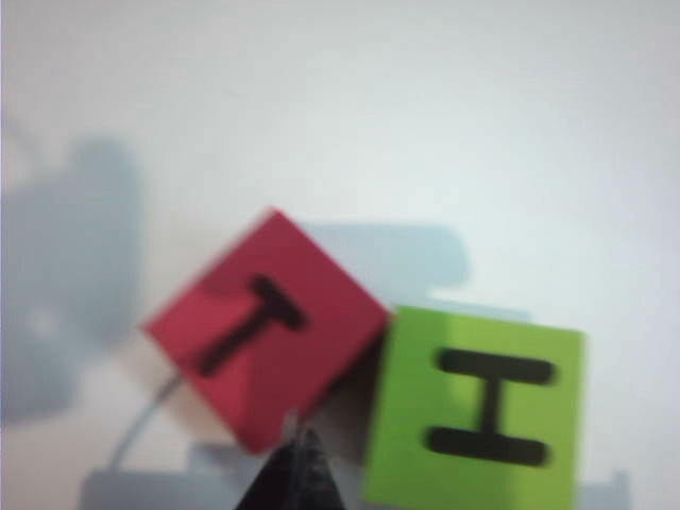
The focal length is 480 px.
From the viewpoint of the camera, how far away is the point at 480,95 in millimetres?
208

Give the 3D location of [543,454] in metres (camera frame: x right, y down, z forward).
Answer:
(0.049, 0.050, 0.120)

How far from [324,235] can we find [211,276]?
2.49 inches

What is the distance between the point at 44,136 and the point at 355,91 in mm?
141

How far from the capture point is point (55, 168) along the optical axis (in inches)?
8.36

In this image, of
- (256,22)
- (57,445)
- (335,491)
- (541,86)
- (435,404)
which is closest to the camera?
(335,491)

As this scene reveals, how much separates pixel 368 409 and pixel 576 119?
0.144 m

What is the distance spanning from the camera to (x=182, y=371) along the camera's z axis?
0.434ft

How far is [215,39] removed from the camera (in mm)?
226

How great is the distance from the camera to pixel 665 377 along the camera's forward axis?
0.557 feet

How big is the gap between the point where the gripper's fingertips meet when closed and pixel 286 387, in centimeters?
3.3

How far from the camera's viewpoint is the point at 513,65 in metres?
0.211

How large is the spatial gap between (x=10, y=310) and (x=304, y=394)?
0.142m

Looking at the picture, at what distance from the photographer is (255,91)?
0.216 metres

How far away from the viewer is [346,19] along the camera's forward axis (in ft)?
0.736

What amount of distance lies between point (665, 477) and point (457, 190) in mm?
123

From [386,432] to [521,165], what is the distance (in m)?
0.125

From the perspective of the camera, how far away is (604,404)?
16.9 centimetres

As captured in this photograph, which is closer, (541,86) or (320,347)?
(320,347)

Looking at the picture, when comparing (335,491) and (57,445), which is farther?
(57,445)

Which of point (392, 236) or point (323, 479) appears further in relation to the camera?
point (392, 236)

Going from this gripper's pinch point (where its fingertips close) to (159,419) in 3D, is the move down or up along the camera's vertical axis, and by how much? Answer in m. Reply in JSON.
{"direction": "down", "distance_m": 0.024}

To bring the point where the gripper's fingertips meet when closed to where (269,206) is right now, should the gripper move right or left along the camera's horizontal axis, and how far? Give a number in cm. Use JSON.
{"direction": "left", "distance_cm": 2.3}

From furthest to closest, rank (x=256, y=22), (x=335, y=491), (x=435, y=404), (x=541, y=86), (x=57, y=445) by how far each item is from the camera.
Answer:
(x=256, y=22) > (x=541, y=86) > (x=57, y=445) > (x=435, y=404) > (x=335, y=491)

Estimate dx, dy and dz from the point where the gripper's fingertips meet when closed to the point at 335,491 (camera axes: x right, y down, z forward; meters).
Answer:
(0.007, 0.002, -0.016)

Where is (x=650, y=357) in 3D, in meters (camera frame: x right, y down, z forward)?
(0.108, 0.037, 0.172)

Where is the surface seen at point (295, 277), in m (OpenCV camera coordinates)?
(-0.014, 0.007, 0.138)
